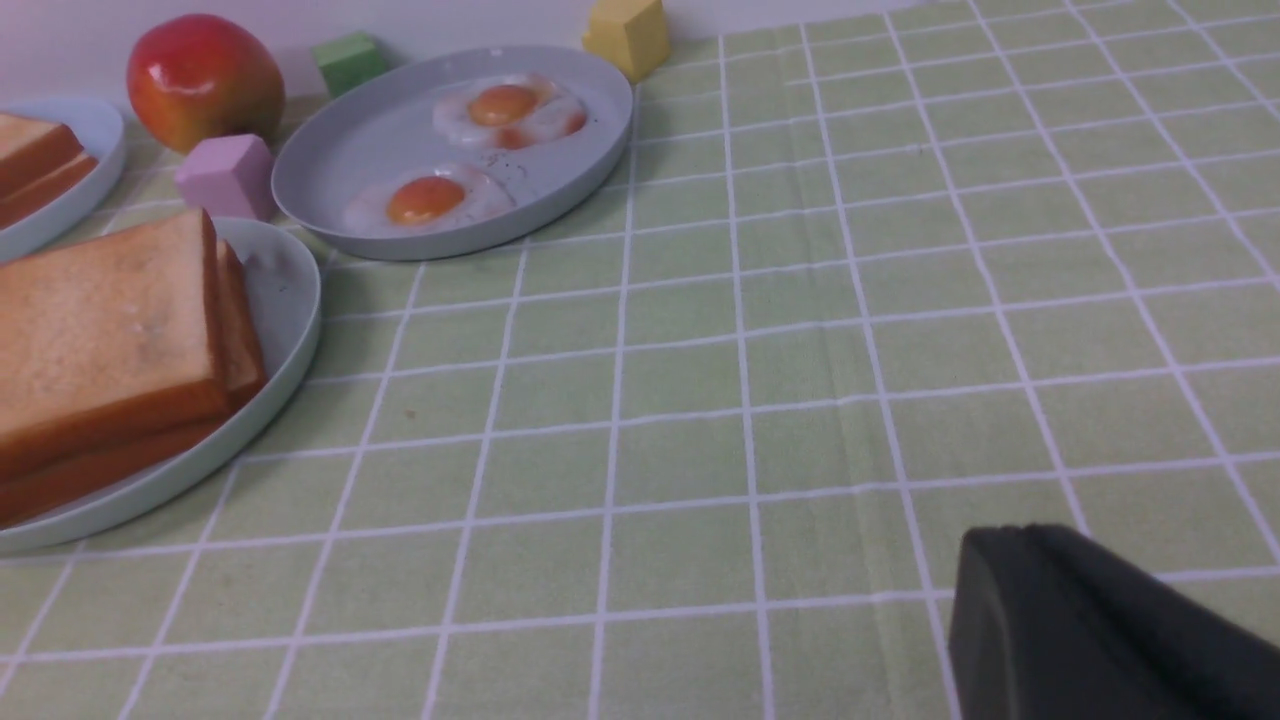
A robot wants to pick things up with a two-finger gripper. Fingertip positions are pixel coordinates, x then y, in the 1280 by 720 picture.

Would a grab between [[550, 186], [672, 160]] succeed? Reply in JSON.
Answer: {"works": true}

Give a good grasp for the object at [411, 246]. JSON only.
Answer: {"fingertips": [[447, 222], [450, 291]]}

